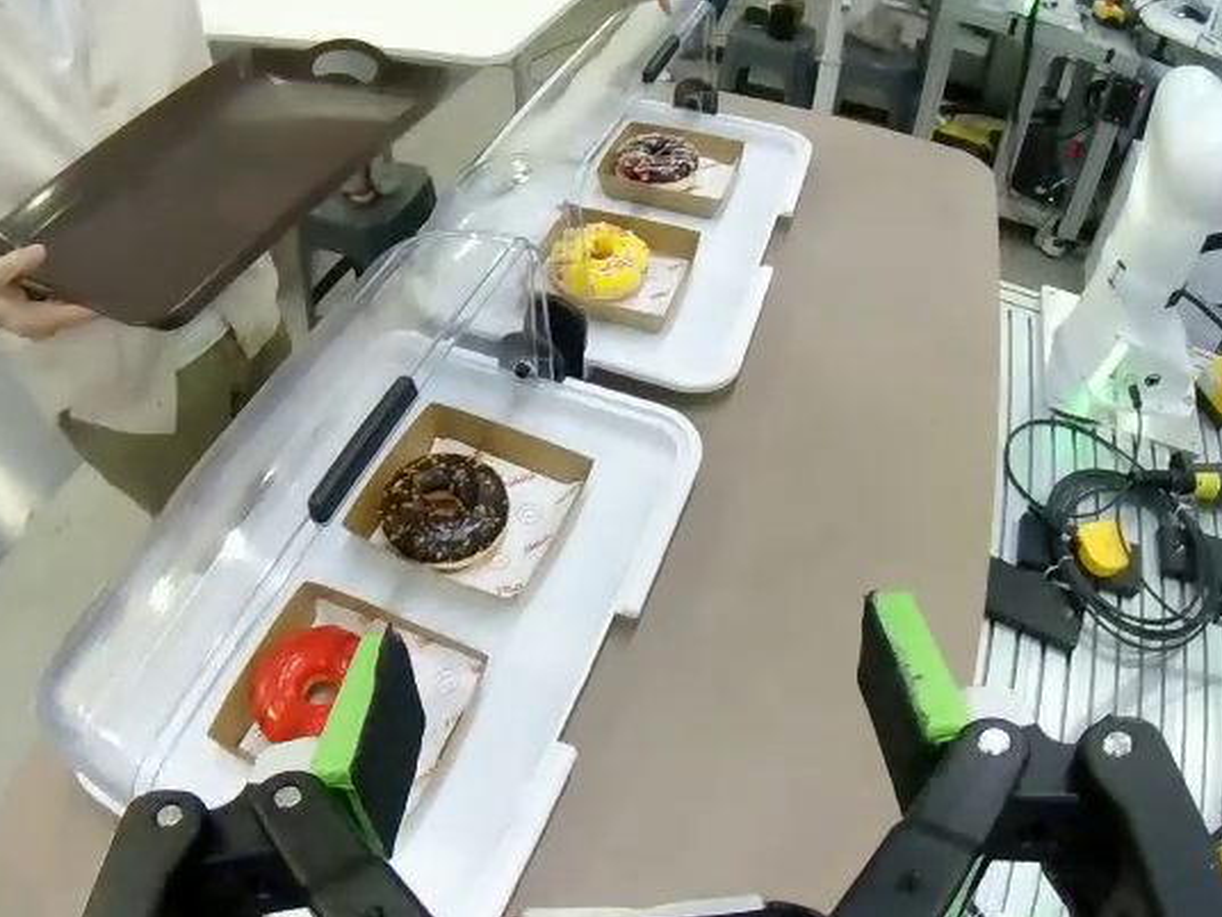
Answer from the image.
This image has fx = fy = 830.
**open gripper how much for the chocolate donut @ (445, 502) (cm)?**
9.0 cm.

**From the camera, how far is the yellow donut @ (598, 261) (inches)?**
30.7 in.

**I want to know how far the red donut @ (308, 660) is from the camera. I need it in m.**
0.489 m.

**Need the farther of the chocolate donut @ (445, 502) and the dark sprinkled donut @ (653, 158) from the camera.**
The dark sprinkled donut.

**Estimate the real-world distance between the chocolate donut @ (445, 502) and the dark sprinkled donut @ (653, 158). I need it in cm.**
47.5 cm.

